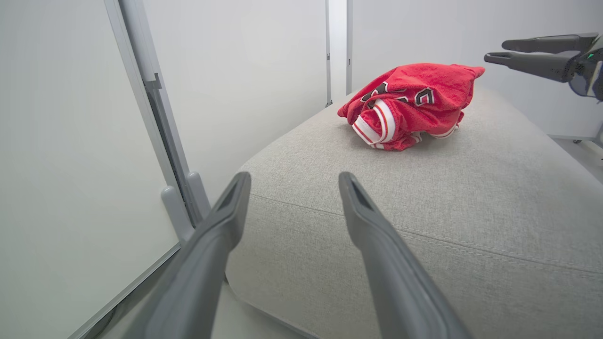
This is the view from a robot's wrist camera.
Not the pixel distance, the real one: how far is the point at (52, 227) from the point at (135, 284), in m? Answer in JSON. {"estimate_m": 0.237}
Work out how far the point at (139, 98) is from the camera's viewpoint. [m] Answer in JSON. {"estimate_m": 0.492}
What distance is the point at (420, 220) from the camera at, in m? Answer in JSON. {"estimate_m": 0.249}
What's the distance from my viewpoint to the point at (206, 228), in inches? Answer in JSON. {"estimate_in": 2.9}
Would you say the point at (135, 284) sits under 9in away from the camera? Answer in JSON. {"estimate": false}
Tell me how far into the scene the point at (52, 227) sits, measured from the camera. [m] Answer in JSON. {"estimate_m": 0.378}
